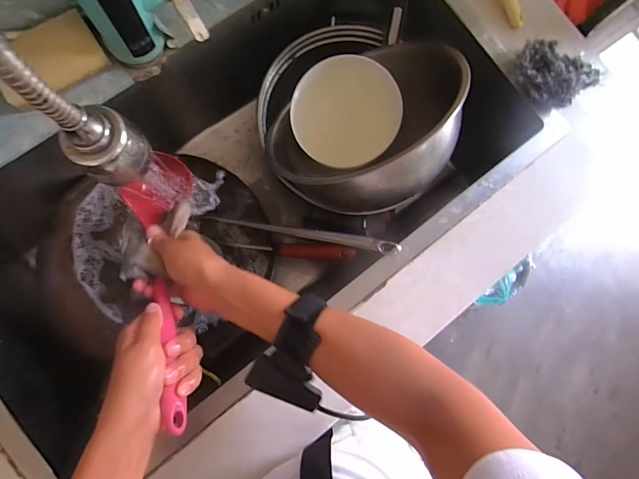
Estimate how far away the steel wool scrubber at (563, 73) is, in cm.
47.8
